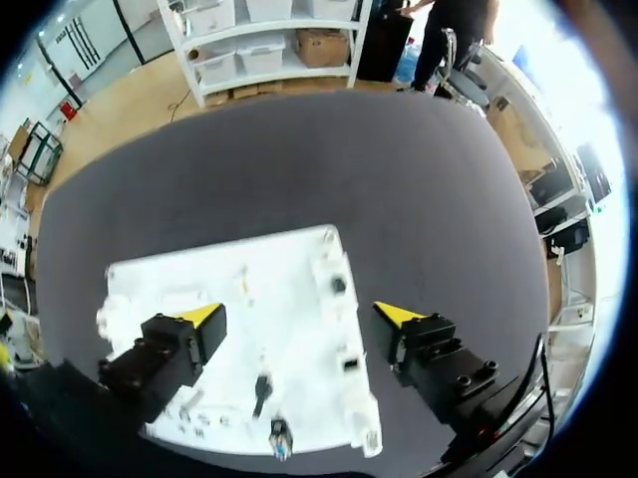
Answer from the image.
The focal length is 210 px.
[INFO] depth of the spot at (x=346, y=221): 22.0 cm
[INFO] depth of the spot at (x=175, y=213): 21.4 cm
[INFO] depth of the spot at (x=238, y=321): 17.9 cm
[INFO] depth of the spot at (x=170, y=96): 116.1 cm
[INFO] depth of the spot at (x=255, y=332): 17.8 cm
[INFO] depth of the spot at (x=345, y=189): 23.1 cm
